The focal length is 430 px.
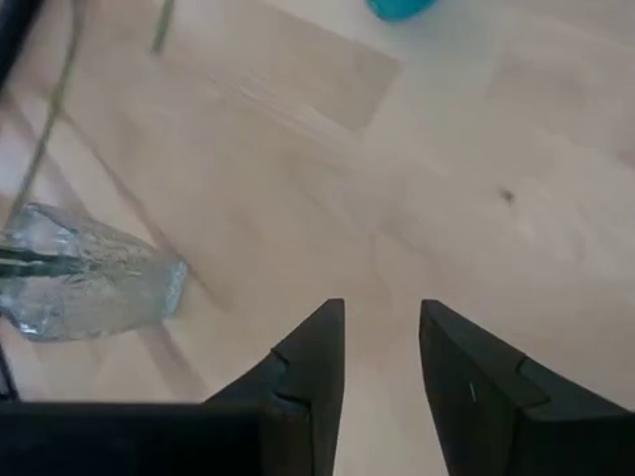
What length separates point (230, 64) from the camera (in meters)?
0.329

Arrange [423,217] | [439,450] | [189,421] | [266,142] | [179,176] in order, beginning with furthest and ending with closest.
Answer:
1. [179,176]
2. [266,142]
3. [423,217]
4. [439,450]
5. [189,421]

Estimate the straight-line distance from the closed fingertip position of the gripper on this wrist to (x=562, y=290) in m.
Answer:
0.108

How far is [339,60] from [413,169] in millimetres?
95

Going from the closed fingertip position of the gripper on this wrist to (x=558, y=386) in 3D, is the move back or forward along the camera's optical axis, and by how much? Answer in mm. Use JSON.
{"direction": "back", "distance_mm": 47}

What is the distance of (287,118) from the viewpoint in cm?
28.4

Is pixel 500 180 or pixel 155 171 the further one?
pixel 155 171

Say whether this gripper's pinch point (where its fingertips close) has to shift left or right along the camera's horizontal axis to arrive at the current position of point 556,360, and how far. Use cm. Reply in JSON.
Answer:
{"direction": "right", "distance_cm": 8.2}

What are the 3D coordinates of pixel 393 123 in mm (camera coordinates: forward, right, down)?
(236, 43, -64)

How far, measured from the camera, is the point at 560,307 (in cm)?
17.3

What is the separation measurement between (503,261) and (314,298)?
106mm

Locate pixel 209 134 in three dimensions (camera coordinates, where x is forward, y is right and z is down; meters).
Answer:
(0.328, -0.081, -0.078)

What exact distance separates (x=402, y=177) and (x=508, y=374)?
6.74 inches

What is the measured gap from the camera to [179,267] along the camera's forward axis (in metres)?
0.318

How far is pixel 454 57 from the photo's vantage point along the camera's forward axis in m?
0.221

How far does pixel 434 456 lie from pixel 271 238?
0.503 feet

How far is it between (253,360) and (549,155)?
0.199 m

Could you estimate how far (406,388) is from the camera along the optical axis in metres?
0.205

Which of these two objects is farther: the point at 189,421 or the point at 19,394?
the point at 19,394

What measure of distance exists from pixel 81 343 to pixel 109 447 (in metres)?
0.397

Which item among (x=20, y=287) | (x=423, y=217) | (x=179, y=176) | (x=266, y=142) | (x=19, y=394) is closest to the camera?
(x=423, y=217)

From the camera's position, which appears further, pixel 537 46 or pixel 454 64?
pixel 454 64

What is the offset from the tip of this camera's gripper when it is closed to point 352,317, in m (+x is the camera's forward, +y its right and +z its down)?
(0.121, 0.002, 0.024)

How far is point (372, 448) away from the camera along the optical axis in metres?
0.210

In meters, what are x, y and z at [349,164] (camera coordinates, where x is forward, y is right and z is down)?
(0.249, 0.019, -0.043)

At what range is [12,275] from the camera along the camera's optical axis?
239 mm

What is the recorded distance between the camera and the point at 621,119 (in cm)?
17.1
